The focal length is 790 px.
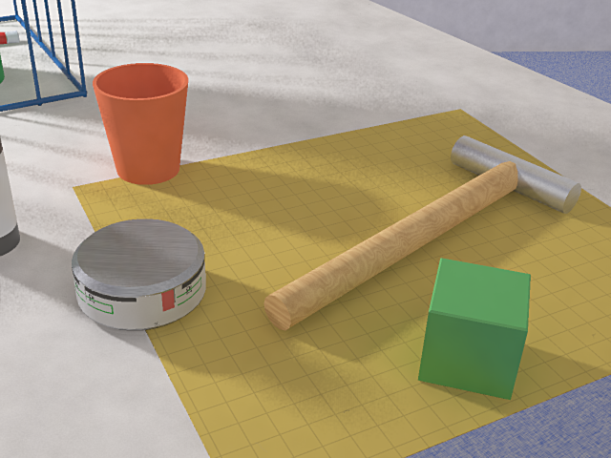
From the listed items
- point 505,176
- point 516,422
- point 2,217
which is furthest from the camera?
point 516,422

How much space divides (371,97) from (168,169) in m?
0.260

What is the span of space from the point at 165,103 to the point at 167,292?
18.4 cm

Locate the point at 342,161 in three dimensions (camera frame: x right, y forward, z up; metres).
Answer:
(0.032, 0.696, 0.060)

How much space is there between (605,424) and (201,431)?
143.0 centimetres

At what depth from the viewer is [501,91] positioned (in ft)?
2.764

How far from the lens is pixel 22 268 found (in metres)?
0.551

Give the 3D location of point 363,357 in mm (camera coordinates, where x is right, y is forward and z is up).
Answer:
(36, 486, -79)

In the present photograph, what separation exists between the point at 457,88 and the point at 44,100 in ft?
1.398

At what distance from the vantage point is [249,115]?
76.9 centimetres

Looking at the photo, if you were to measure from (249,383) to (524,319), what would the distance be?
16.2cm

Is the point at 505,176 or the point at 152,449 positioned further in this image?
the point at 505,176

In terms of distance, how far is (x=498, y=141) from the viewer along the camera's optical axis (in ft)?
2.428

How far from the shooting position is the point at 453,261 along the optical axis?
480mm

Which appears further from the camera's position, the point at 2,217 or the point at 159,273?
the point at 2,217

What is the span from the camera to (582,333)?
1.682ft

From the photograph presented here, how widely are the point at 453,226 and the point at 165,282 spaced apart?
0.232 metres

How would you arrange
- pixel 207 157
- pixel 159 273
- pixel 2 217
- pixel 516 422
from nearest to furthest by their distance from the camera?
pixel 159 273
pixel 2 217
pixel 207 157
pixel 516 422

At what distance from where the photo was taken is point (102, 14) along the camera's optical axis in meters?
1.001

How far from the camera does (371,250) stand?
540mm

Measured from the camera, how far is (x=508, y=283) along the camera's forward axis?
0.464 m

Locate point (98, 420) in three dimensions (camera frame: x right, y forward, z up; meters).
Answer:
(-0.115, 0.437, -0.106)
